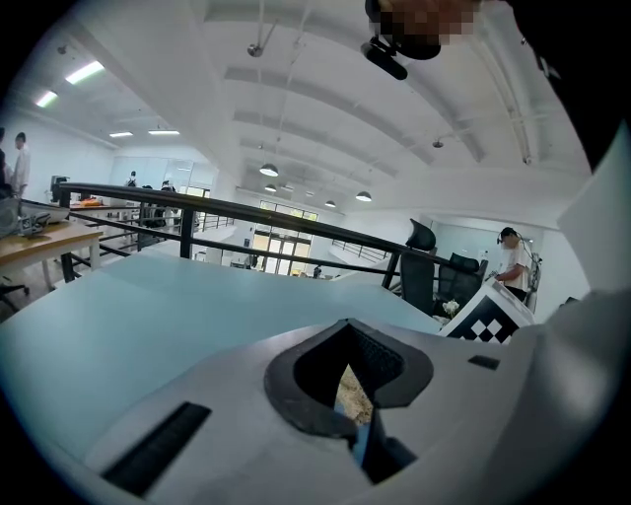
Prompt: Point x=210, y=347 — depth (m)? Return JSON.
Response: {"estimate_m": 0.20}

Prompt: What is the Euclidean distance between point x=341, y=117 and point x=210, y=347 (m)? Return JSON.
Response: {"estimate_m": 4.49}

Prompt: What's the depth to point x=387, y=278 (m)? Return JSON.
Response: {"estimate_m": 1.10}

Prompt: i need the depth for point x=446, y=242
Give it in m. Return JSON.
Response: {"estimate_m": 4.37}

